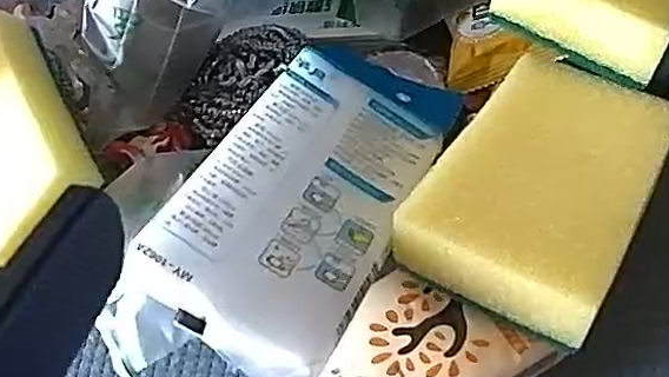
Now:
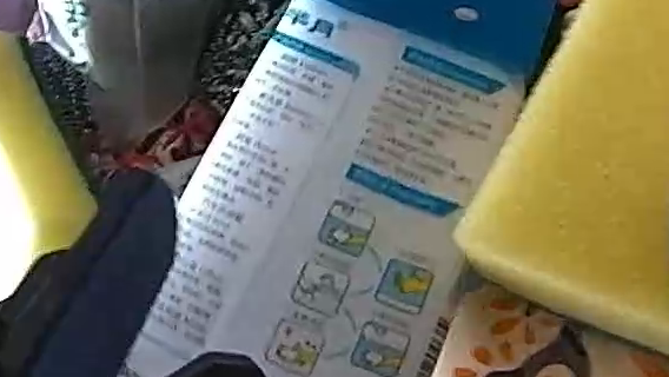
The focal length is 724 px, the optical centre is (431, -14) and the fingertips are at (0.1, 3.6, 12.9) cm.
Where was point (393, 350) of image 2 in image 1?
[343, 274]
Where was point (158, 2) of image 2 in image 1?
[188, 33]
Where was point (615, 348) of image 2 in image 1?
[485, 317]
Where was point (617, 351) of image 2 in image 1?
[486, 320]
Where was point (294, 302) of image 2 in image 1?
[282, 231]
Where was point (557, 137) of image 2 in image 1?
[466, 169]
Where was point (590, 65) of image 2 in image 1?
[488, 136]
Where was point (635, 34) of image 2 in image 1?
[519, 124]
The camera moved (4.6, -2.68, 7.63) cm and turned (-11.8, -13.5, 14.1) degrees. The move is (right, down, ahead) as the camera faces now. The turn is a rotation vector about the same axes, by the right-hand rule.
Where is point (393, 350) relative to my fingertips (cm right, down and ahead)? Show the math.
Match in image 1: (343, 274)
Lens distortion: significant, but it mostly cancels in the depth
Corrected for the turn = (343, 274) rotated by (11.8, 13.5, -14.1) degrees = (565, 106)
Parallax in y = 106 - 350 = -244 px
Pixels from centre = 106 - (-14) = 120 px
Depth = (focal length * move down - pixels from centre * move ahead) / parallax = (724 * (-2.68) - 120 * 7.63) / (-244) = (-1940.32 - 915.6) / (-244) = -2855.92 / (-244) = 11.7 cm
Right of the camera: about -0.7 cm
Down from the camera: about 6.5 cm
From the fingertips = (right, down, depth) - fingertips = (-0.7, 6.5, 11.7) - (0.1, 3.6, 12.9) = (-0.8, 2.9, -1.2) cm
Is that point where the fingertips would close? no
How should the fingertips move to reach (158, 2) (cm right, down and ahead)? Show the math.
Match in image 1: (188, 33)
Lens distortion: significant, but it mostly cancels in the depth
Corrected for the turn = (188, 33) rotated by (11.8, 13.5, -14.1) degrees = (365, -80)
Parallax in x = 365 - 158 = 207 px
Pixels from centre = 365 - 431 = -66 px
Depth = (focal length * move right - pixels from centre * move ahead) / parallax = (724 * 4.6 - (-66) * 7.63) / 207 = (3330.4 - (-503.58)) / 207 = 3833.98 / 207 = 18.5 cm
Right of the camera: about -7.4 cm
Down from the camera: about 0.4 cm
From the fingertips = (right, down, depth) - fingertips = (-7.4, 0.4, 18.5) - (0.1, 3.6, 12.9) = (-7.5, -3.2, 5.6) cm
Is that point where the fingertips would close? no
